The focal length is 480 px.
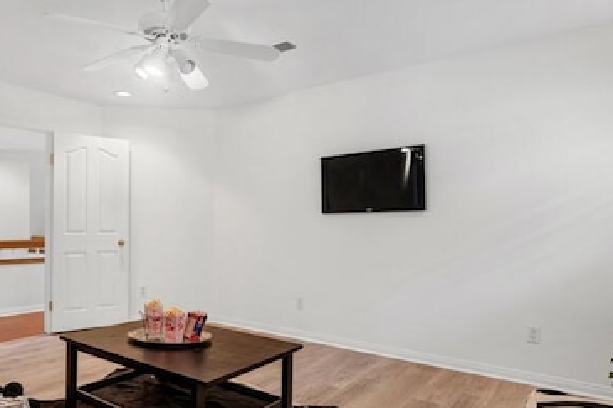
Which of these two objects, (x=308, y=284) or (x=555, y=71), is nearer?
(x=555, y=71)

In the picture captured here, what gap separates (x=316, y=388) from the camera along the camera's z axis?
10.8 ft

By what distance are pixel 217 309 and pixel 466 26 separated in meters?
3.64

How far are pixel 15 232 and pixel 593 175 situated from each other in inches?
304

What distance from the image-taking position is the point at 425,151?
13.4 ft

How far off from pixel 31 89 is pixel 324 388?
12.5 ft

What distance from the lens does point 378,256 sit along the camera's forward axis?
4.28 m

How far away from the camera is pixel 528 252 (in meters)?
3.64

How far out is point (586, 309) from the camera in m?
3.44

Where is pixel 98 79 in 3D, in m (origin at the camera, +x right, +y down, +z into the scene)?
(-1.89, -1.12, 4.19)

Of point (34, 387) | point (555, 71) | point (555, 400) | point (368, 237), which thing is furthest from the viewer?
point (368, 237)

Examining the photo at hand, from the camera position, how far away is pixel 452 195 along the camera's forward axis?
3.97 m

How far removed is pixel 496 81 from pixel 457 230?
1.15 meters

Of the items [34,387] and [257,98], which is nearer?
[34,387]

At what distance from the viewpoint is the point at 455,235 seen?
3936mm

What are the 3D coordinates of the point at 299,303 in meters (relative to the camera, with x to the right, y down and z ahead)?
(-0.09, 0.97, 4.72)

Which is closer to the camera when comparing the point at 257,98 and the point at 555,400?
the point at 555,400

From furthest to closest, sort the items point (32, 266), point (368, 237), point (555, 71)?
point (32, 266)
point (368, 237)
point (555, 71)

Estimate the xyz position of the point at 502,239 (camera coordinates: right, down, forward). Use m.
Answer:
(1.41, 0.26, 3.74)

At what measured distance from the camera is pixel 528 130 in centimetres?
368

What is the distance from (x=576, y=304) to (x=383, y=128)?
193 cm

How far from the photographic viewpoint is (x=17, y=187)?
7401mm

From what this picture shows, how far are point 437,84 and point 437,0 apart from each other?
3.63ft
